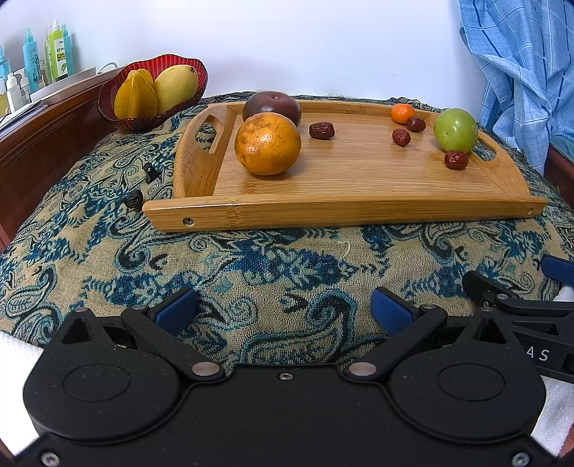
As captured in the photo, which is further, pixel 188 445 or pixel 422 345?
pixel 422 345

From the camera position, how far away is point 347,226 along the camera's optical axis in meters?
0.191

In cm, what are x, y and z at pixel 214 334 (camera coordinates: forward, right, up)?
(13.1, -3.8, -5.8)

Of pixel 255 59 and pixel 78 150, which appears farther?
pixel 255 59

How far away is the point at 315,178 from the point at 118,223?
17.2 cm

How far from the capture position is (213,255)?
0.552ft

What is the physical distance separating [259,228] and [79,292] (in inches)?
5.57

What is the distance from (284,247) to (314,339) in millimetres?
64

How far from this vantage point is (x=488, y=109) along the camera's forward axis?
54.3 cm

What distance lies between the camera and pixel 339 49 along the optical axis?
54.9 centimetres

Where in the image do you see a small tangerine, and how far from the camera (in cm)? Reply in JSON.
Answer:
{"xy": [403, 112], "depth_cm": 33.1}

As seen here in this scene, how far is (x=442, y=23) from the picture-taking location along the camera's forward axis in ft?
1.544

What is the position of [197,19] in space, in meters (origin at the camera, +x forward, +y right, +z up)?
(0.485, -0.215, 0.506)

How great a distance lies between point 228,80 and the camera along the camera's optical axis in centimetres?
59.4

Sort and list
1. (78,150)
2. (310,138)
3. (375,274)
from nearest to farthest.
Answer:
(375,274) → (310,138) → (78,150)

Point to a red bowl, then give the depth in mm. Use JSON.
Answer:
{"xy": [118, 120], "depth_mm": 356}

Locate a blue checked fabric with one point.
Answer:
(520, 72)

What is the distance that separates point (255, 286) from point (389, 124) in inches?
12.32

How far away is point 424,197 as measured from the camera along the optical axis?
17.4 cm

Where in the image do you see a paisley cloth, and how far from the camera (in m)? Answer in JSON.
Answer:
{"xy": [251, 273], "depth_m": 0.155}

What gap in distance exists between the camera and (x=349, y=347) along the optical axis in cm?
12.8

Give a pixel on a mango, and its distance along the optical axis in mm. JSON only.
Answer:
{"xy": [176, 86], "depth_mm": 366}

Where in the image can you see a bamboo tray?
(359,187)
